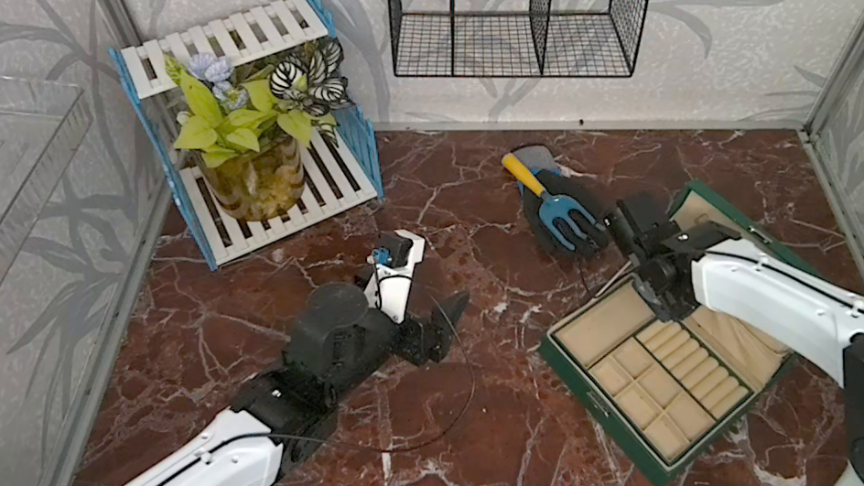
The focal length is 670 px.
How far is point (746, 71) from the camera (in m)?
1.191
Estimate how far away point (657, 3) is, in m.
1.081
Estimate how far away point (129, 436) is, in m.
0.877
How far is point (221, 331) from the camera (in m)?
0.980
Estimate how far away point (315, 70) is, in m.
0.928
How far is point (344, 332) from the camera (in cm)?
60.7
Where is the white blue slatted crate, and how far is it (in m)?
(341, 171), 1.143 m
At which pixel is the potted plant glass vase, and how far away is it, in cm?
(249, 129), 88.1 cm
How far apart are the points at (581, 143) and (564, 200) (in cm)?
15.4
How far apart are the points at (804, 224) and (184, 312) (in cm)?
98.2
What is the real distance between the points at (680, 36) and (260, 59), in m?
0.682
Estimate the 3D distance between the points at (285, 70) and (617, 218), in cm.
47.7
